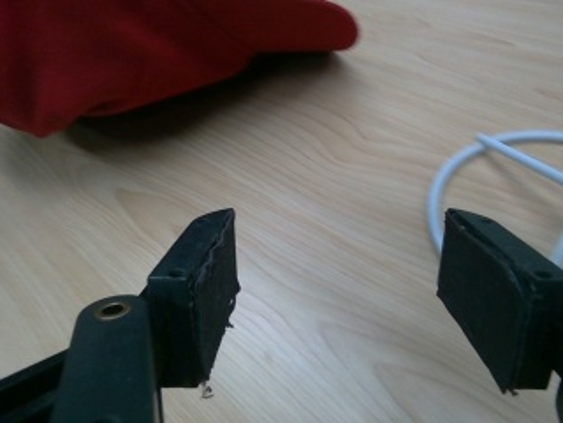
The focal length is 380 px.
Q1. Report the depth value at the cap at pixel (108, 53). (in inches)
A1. Along the camera's viewing axis, the cap at pixel (108, 53) is 8.7 inches out.

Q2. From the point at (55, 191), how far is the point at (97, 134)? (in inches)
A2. Taking depth into account, the point at (55, 191) and the point at (97, 134) are 2.2 inches apart.

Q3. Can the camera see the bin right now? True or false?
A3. False

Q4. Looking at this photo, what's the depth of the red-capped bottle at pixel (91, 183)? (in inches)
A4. I can't see the red-capped bottle here.

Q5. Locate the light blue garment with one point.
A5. I can't see the light blue garment here.

